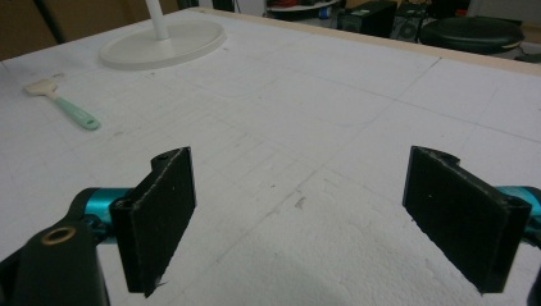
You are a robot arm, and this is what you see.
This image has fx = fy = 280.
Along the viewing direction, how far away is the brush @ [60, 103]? 335 millimeters.
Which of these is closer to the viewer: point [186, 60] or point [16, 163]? Point [16, 163].
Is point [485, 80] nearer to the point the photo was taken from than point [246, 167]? No.
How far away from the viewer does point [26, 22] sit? 1199 millimeters.
